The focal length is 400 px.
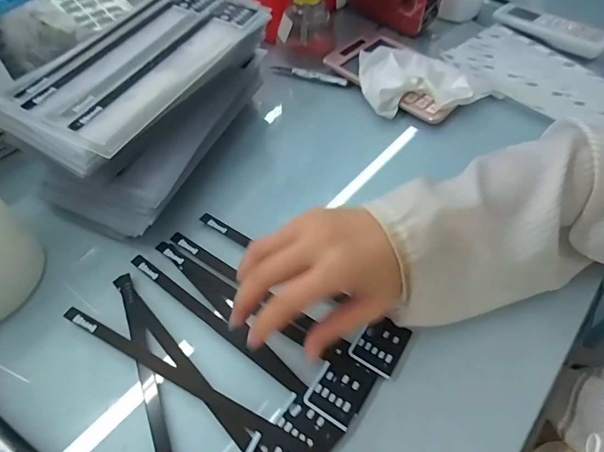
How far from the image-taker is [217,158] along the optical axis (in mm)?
525

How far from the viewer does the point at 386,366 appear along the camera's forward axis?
308 millimetres

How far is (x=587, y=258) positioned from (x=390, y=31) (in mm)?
415

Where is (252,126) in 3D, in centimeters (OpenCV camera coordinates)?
(-6.4, -13.0, 51.9)

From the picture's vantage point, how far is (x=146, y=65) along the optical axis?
0.356 metres

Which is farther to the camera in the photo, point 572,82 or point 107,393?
point 572,82

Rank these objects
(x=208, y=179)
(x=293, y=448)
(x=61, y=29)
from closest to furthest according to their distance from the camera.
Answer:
1. (x=293, y=448)
2. (x=61, y=29)
3. (x=208, y=179)

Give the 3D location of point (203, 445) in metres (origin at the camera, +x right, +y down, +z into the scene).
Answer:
(-0.069, 0.153, 0.278)

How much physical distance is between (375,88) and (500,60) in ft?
0.661

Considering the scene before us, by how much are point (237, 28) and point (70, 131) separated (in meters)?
0.190

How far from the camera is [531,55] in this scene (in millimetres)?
547

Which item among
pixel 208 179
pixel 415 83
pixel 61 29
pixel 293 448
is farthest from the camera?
pixel 208 179

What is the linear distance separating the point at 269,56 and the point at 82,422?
0.460 meters

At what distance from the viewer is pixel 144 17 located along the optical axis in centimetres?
40.3

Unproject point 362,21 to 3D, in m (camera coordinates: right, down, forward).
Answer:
(0.094, -0.318, 0.619)

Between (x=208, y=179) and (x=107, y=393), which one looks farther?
(x=208, y=179)

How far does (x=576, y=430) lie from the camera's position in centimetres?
30.8

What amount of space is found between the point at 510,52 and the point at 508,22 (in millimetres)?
69

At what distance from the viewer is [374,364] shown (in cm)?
30.9

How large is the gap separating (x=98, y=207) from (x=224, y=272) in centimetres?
12.7

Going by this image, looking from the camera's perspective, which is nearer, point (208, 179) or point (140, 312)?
point (140, 312)

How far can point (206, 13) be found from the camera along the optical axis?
0.406 m

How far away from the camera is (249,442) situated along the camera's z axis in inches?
10.91
